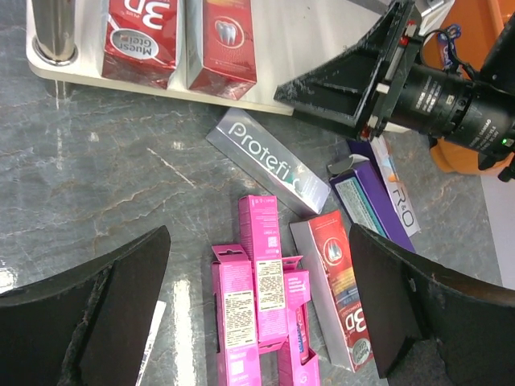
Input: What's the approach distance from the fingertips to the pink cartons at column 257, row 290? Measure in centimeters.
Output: 5.6
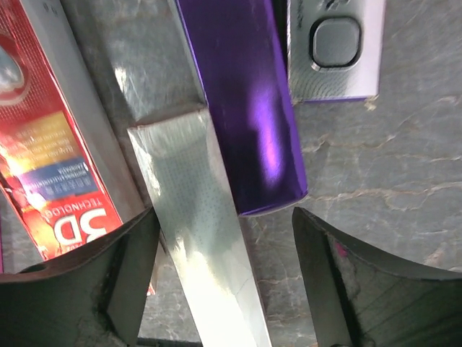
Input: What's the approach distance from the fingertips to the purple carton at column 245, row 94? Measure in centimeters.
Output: 3.2
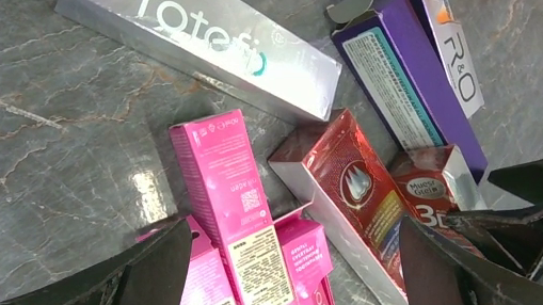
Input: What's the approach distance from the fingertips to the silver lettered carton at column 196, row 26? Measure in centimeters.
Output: 12.7
